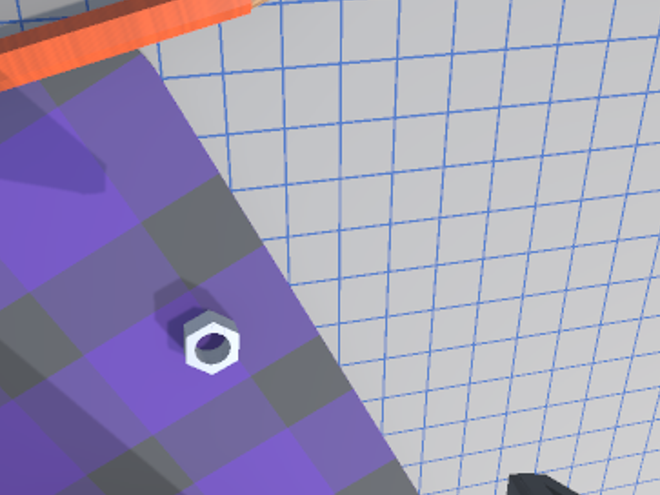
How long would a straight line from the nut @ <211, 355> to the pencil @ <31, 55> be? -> Estimated: 0.081 meters.
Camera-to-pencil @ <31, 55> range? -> I'd estimate 0.135 meters.
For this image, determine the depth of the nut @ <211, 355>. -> Maybe 0.177 meters.
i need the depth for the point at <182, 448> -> 0.188 meters.
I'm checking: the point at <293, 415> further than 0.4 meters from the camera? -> no
